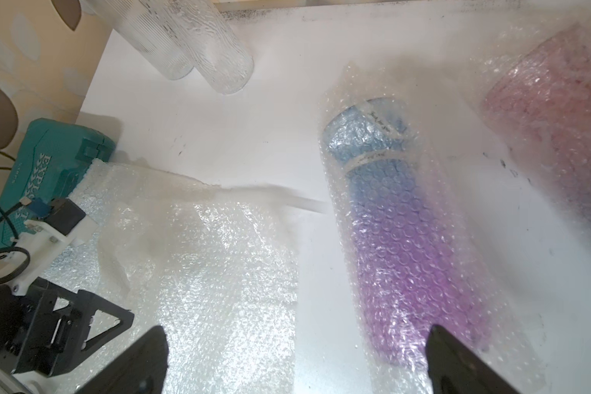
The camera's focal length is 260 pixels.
Does aligning the hand with the bubble wrap at 423,281 involve moving right? (yes/no)
yes
